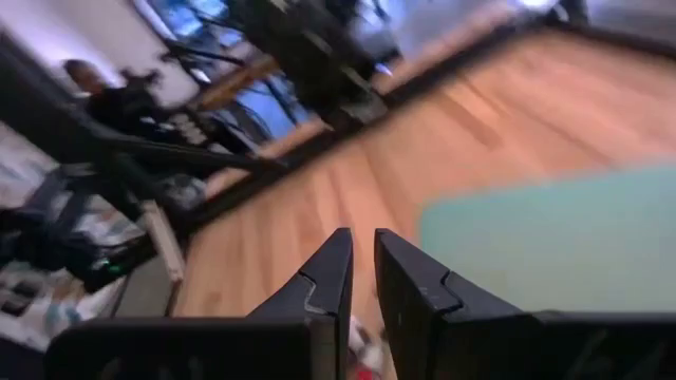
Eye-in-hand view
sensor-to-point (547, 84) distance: 46.1cm
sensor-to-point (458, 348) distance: 5.6cm
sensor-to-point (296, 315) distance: 5.8cm
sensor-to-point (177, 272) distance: 60.8cm
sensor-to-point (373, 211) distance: 46.3cm
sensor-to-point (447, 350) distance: 6.0cm
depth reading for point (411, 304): 7.6cm
